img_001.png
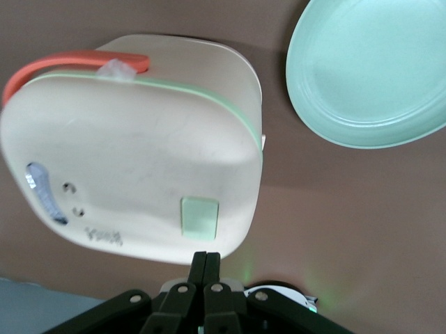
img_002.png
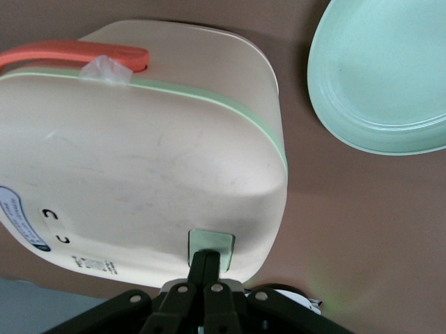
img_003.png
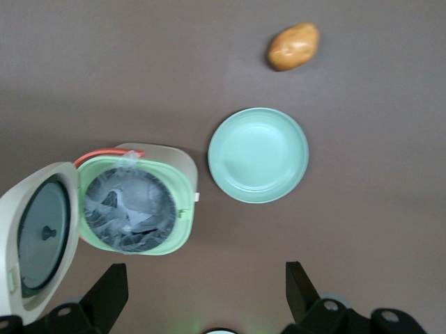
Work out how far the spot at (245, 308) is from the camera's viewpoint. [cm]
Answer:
67.6cm.
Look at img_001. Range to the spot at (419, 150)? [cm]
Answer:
33.6cm.
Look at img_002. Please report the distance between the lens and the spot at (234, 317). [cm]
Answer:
8.2cm.
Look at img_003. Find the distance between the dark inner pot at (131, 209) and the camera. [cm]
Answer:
42.6cm.
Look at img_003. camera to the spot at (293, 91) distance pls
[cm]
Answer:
53.1cm.
